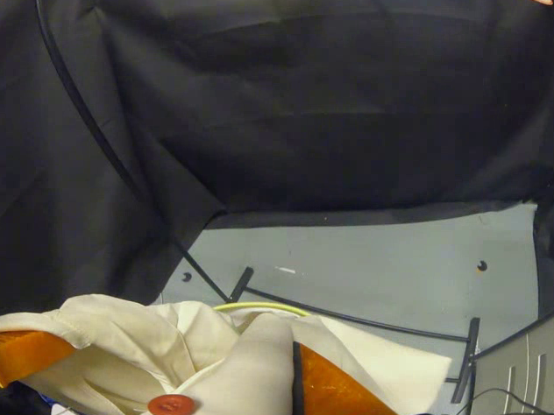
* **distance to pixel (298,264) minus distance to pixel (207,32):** 35.3 cm.
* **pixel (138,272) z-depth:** 92.6 cm.
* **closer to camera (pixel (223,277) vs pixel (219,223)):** Pixel (223,277).
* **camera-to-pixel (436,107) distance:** 73.9 cm.
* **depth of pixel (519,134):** 71.8 cm.
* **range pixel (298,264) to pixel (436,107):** 80.3 cm.
